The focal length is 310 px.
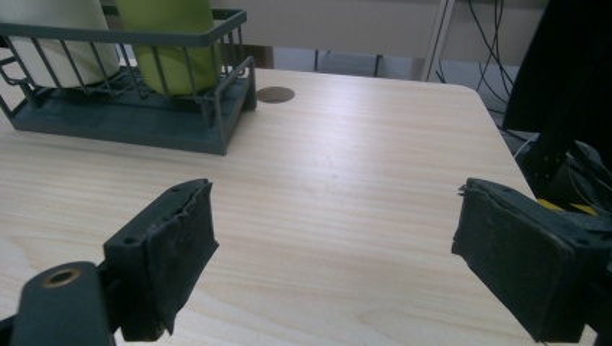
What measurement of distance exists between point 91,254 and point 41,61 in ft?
0.62

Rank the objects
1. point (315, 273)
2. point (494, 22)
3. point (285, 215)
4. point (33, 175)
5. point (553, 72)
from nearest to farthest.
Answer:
point (315, 273) < point (285, 215) < point (33, 175) < point (553, 72) < point (494, 22)

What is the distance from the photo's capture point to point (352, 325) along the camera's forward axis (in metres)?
0.17

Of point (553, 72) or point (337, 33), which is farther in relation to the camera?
point (337, 33)

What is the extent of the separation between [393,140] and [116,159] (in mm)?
259

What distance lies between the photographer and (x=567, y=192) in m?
1.21

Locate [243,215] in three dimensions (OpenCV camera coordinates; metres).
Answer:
(-0.045, 0.031, 0.228)

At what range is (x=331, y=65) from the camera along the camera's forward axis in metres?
2.28

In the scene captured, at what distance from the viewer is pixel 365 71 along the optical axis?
7.212 feet

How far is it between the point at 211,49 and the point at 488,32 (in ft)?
4.75

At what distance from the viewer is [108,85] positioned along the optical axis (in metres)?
0.27

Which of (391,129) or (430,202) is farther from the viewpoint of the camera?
(391,129)

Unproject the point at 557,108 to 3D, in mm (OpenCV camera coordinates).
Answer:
(898, -228, 1108)

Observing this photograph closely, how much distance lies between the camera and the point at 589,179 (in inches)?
44.98

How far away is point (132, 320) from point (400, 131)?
299 mm

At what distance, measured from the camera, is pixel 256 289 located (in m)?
0.18

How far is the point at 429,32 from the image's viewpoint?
1.38 metres

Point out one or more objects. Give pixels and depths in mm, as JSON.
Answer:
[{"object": "basket", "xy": [130, 120], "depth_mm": 298}]
